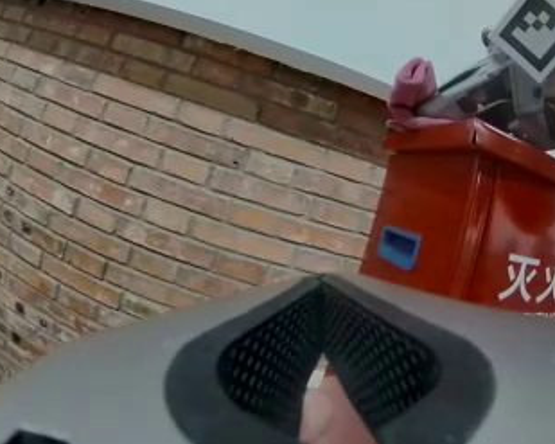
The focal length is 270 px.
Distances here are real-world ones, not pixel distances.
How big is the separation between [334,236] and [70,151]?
65.1 cm

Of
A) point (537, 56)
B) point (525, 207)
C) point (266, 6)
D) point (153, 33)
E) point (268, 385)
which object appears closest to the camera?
point (268, 385)

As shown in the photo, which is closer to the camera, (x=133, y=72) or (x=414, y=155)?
(x=414, y=155)

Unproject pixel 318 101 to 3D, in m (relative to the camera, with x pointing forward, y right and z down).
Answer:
(0.581, 0.093, -0.278)

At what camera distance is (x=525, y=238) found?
191mm

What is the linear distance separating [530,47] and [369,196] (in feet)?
1.641

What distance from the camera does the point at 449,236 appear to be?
206 mm

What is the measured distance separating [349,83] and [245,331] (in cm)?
56.6

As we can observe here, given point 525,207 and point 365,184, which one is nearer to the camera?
point 525,207

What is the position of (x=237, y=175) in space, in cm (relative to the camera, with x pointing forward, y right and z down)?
(59.9, -8.9, -10.1)

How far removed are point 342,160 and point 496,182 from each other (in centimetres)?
44.3

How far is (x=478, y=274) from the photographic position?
0.195 meters

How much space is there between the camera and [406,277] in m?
0.255

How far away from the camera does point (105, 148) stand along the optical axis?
0.569 m

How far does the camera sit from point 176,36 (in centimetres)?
53.2

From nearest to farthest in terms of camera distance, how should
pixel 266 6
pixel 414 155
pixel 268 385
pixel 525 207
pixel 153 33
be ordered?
pixel 268 385 → pixel 525 207 → pixel 414 155 → pixel 266 6 → pixel 153 33

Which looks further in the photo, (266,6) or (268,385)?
(266,6)

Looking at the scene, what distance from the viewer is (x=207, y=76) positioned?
556 mm

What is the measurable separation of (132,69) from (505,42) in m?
0.703

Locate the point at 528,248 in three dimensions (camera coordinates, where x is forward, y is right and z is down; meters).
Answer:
(0.193, 0.224, 0.041)

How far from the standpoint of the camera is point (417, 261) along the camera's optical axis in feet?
0.795

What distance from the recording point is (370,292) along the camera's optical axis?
0.329ft

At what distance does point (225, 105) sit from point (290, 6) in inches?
10.19
